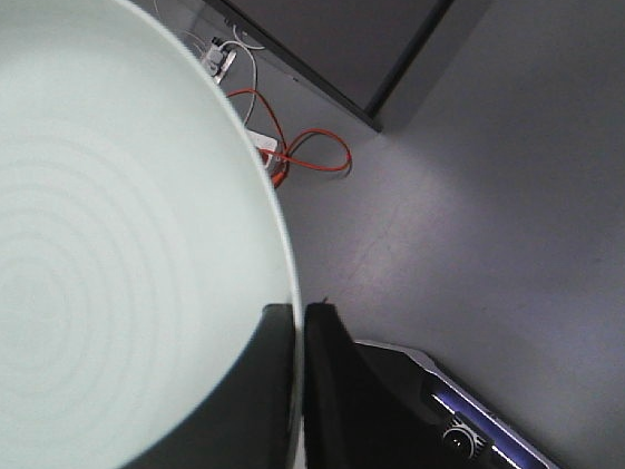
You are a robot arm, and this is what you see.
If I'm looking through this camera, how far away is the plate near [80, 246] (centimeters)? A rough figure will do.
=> 16
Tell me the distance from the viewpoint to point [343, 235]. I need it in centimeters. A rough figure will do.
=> 125
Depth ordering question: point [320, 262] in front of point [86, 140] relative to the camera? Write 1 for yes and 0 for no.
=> 0
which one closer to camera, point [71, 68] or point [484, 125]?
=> point [71, 68]
